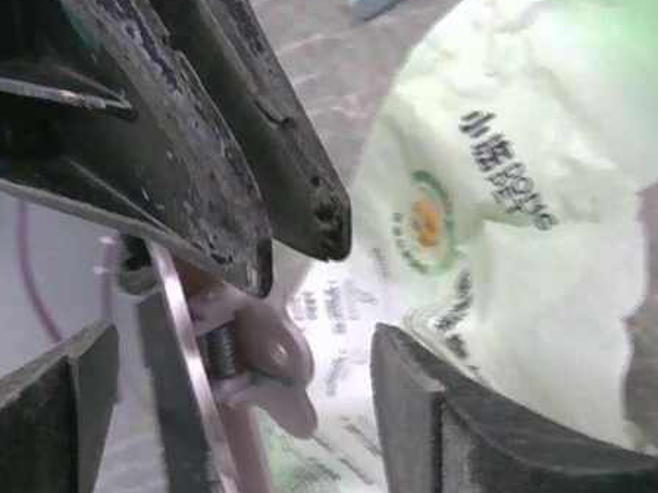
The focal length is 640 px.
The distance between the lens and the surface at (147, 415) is 0.514m.
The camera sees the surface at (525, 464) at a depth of 0.066m.
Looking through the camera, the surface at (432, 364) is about 0.113m away.
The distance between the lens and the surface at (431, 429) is 0.097m.
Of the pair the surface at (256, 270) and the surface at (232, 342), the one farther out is the surface at (232, 342).
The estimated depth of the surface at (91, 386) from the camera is 0.124m.
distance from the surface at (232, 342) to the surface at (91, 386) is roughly 0.030m
